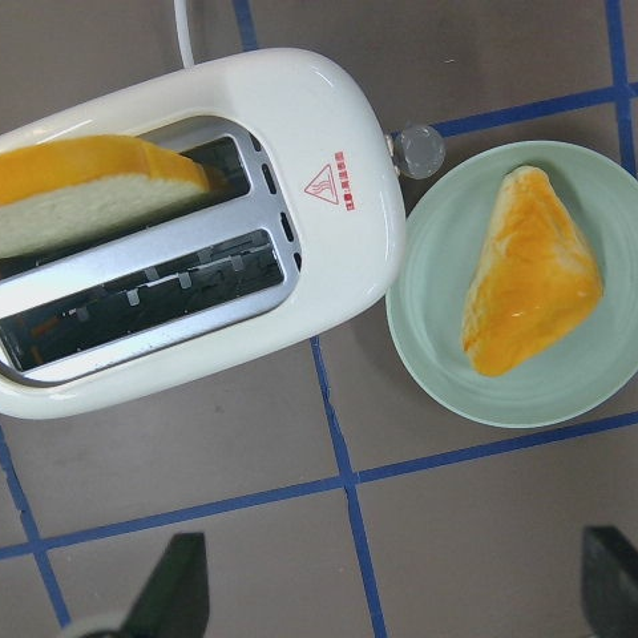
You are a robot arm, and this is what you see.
1. The grey end knob at pixel column 422, row 149 is on the left or the right of the end effector?
Right.
2. Distance from the jaw tips to the grey end knob at pixel column 422, row 149 along the approach axis (inches)?
5.5in.
3. Tell me the up/down offset of the grey end knob at pixel column 422, row 149 relative to the end effector's line of sight in the wrist image. Give it in inches.
4.8in up.
